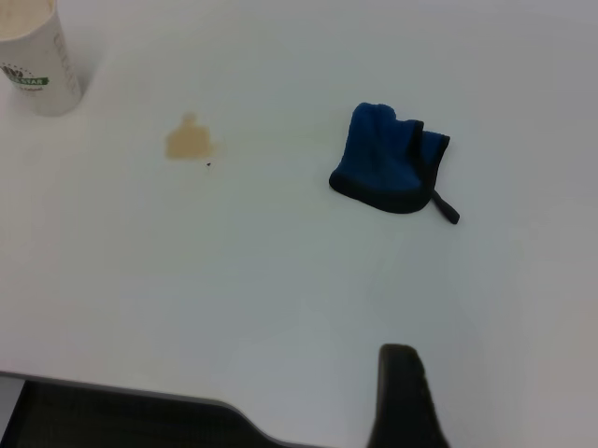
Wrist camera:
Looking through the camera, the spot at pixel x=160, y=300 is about fifty-two centimetres away.
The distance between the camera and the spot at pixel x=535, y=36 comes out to sixty-nine centimetres.
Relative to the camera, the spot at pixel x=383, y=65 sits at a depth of sixty-seven centimetres.
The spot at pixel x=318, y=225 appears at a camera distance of fifty-six centimetres.
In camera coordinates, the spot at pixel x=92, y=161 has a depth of sixty-one centimetres.
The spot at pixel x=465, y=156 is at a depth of sixty centimetres.
